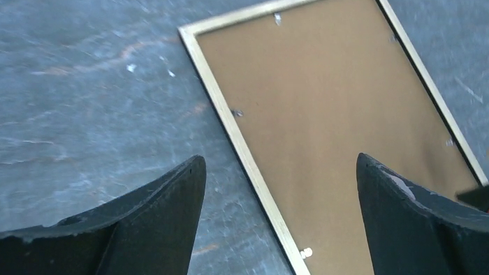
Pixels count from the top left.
> Distance from the jaw tips to the backing board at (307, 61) along the approach axis, in millimetres?
276
> need to line the fingers up with the backing board, which way, left or right?
right
